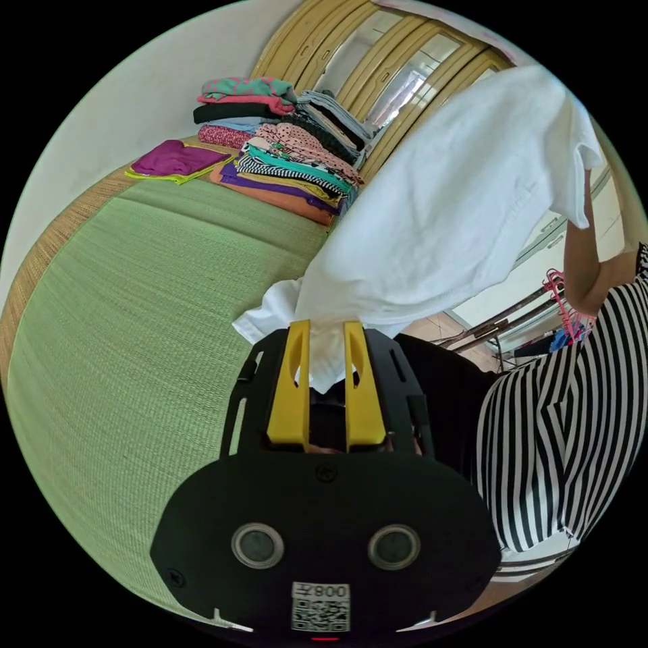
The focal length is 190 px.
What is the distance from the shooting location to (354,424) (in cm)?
6.5

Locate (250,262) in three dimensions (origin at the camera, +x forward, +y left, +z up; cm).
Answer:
(36.9, 15.8, 14.3)

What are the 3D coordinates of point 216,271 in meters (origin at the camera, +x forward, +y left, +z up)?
(0.329, 0.215, 0.116)

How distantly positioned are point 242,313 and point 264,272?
0.109 m

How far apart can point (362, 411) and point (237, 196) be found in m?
0.636

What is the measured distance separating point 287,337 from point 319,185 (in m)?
0.543

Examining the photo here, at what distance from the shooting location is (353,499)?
0.040 meters

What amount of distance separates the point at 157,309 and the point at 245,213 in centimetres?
33.5

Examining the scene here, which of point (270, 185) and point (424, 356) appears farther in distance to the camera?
point (270, 185)

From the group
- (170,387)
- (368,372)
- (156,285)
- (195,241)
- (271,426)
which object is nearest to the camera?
(271,426)

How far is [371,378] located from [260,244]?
422 millimetres

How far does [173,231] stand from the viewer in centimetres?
31.7

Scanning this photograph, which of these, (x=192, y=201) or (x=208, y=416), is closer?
(x=208, y=416)

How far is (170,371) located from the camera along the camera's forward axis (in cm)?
22.6

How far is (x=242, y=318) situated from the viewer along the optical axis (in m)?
0.301

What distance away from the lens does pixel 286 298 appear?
334 millimetres

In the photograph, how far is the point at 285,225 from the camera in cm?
46.9

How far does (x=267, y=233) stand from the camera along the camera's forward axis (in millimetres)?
428

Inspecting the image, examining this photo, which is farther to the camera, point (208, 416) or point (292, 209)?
point (292, 209)

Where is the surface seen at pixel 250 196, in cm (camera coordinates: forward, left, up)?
(46.1, 22.7, 39.9)

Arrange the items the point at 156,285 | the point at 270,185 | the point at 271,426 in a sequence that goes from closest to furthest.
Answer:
the point at 271,426 → the point at 156,285 → the point at 270,185

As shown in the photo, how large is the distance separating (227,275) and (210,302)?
7.0 cm

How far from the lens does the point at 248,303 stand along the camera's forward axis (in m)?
0.328
